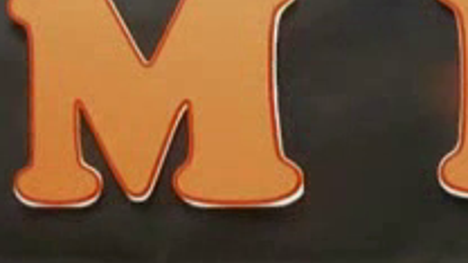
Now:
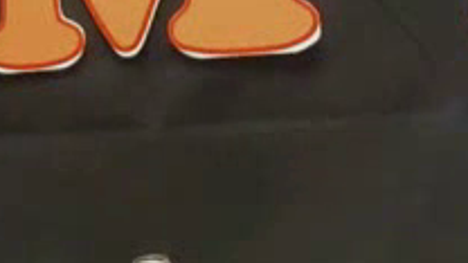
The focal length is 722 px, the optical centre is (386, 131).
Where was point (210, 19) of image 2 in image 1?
[208, 174]
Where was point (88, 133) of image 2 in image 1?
[103, 261]
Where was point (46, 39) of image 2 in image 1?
[68, 180]
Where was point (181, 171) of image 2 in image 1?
out of view
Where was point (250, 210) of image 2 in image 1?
out of view
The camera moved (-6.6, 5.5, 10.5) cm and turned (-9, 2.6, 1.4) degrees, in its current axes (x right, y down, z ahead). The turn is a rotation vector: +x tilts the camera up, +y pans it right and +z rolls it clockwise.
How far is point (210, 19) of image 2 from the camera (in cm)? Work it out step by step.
In image 1: (208, 174)
Lens distortion: too large to triangulate
Estimated depth ≈ 69.4 cm
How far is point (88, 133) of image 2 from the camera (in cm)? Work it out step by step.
In image 1: (103, 261)
Lens distortion: too large to triangulate
Estimated depth ≈ 70.8 cm
